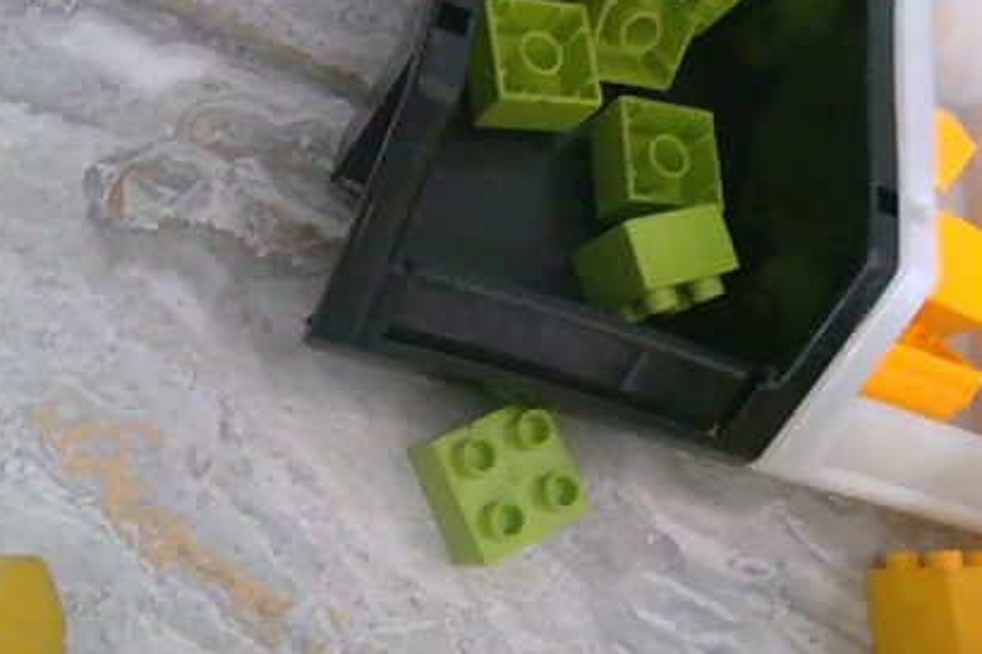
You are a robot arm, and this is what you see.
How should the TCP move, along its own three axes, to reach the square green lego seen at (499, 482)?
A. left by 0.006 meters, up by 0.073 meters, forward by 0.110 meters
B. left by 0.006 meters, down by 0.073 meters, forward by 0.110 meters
B
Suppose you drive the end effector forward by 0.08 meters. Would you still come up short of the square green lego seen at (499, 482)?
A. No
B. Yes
B
